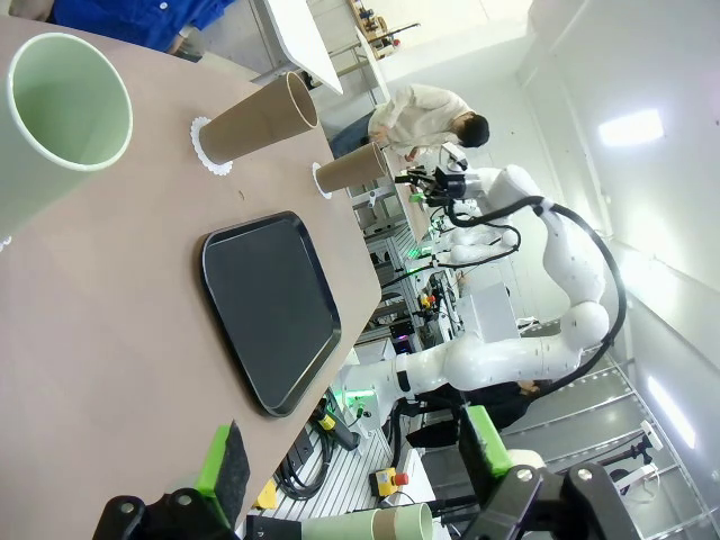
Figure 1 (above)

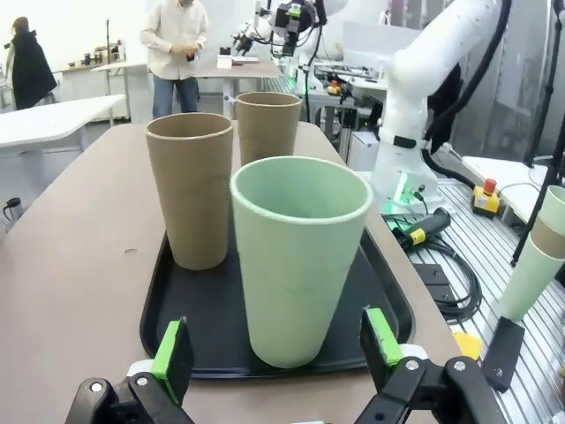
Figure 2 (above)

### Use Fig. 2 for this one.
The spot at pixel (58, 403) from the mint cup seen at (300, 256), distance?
Around 0.8 ft.

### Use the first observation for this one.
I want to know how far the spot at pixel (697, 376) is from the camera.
Around 8.4 ft.

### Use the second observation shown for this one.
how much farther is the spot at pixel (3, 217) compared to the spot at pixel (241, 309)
Around 2.6 ft.

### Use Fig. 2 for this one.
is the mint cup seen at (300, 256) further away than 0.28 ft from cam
Yes.

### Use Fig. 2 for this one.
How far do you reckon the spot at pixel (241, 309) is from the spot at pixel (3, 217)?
Around 4.9 ft.

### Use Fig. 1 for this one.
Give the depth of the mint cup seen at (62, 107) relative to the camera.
Around 0.6 ft.

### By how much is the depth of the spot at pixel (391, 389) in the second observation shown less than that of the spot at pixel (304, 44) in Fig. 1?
3.9 ft.

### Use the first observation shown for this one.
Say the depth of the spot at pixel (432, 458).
Around 12.5 ft.

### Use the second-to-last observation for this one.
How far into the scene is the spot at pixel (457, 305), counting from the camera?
Around 8.9 ft.

